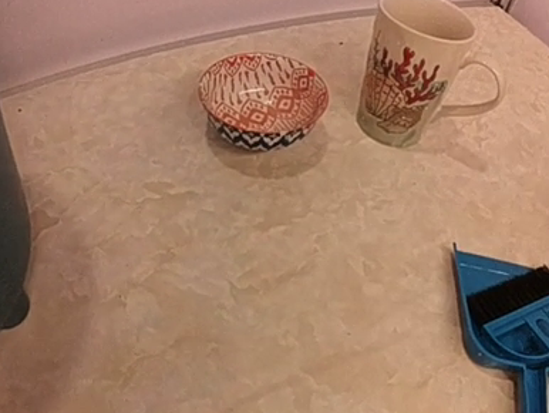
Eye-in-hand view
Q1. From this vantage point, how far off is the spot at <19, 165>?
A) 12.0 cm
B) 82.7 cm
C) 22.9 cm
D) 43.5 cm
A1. D) 43.5 cm

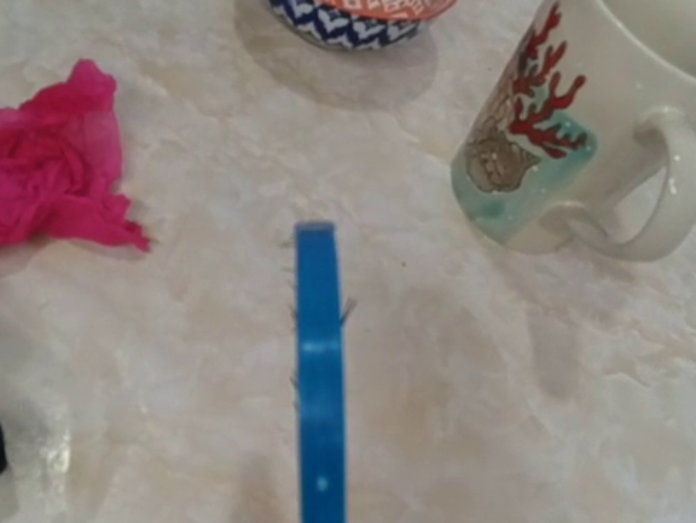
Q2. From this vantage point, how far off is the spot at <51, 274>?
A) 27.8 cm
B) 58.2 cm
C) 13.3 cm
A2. A) 27.8 cm

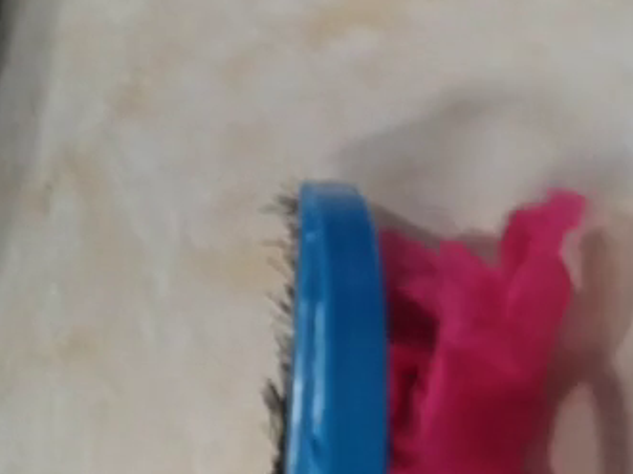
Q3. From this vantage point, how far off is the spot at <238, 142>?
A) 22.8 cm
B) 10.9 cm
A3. A) 22.8 cm

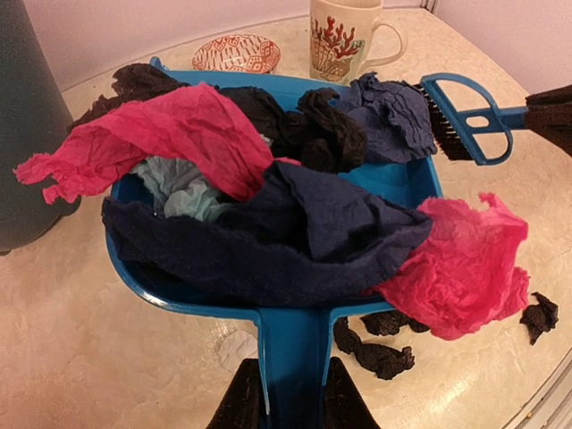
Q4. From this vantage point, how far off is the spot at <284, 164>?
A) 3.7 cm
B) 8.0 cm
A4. B) 8.0 cm

